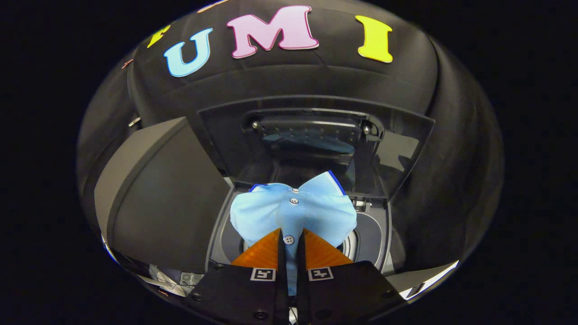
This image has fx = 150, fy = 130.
| lens-to-dark washing machine at (370, 234) distance | 258 millimeters. |
| the spot at pixel (411, 165) depth (from camera) | 203 millimeters. |
| depth at the spot at pixel (328, 90) | 525 millimeters. |
